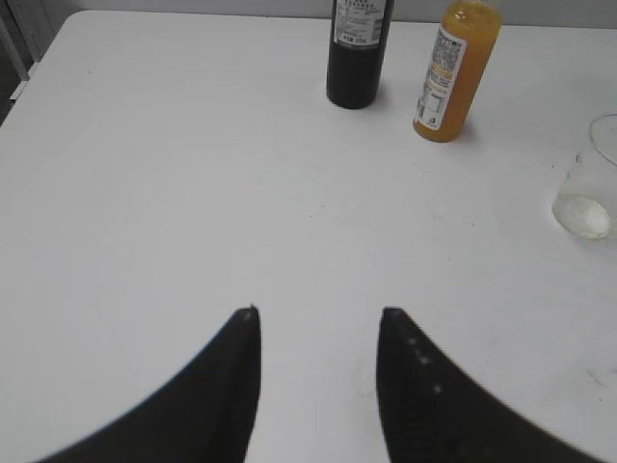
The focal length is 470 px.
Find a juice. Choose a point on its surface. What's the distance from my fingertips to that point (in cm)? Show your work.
Where the fingertips would meet: pixel (319, 346), depth ≈ 12.0 cm
Juice: pixel (358, 48), depth ≈ 48.6 cm
Ahead = object depth − fingertip depth = 48.6 − 12.0 = 36.6 cm
Right of the fingertips ≈ 4.6 cm
Down from the fingertips ≈ -20.6 cm
Total distance = √(ahead² + right² + down²) = √(36.6² + 4.6² + (-20.6)²) = 42.3 cm
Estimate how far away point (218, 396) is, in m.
0.079
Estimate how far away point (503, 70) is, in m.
0.616
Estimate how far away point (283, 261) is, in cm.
40.9
